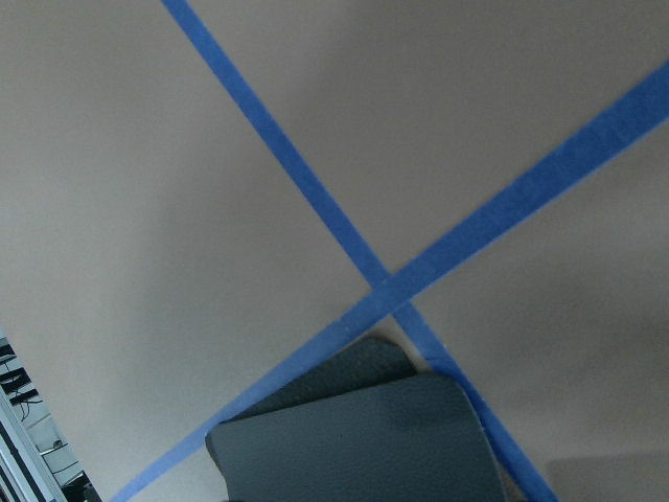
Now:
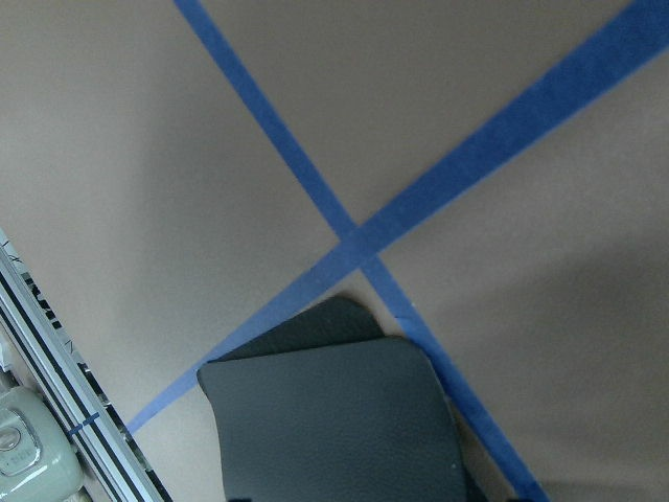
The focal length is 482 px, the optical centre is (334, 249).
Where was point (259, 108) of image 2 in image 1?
[296, 172]
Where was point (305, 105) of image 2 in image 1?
[343, 168]
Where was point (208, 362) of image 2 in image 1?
[220, 423]
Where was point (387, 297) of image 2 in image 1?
[419, 339]
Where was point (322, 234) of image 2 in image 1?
[354, 284]
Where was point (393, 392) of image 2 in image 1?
[426, 432]
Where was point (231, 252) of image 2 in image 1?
[254, 307]
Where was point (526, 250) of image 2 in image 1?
[553, 287]
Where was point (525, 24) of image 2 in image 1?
[548, 103]
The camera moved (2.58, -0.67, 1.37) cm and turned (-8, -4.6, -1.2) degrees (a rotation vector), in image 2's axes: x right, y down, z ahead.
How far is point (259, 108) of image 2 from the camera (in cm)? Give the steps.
Match in image 1: (296, 172)
Lens distortion: small
Without the rotation = (296, 172) rotated by (8, 4.6, 1.2) degrees = (337, 101)
Shift in x = 337 - 259 = 78 px
Pixels from centre = 337 - 334 = 3 px
Depth = (focal length * move right - pixels from centre * move ahead) / shift = (482 * 2.58 - 3 * 1.37) / 78 = (1243.56 - 4.11) / 78 = 1239.45 / 78 = 15.9 cm
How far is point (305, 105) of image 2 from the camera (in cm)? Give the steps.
Match in image 1: (343, 168)
Lens distortion: small
Without the rotation = (343, 168) rotated by (8, 4.6, 1.2) degrees = (385, 97)
Shift in x = 385 - 305 = 80 px
Pixels from centre = 385 - 334 = 51 px
Depth = (focal length * move right - pixels from centre * move ahead) / shift = (482 * 2.58 - 51 * 1.37) / 80 = (1243.56 - 69.87) / 80 = 1173.69 / 80 = 14.7 cm
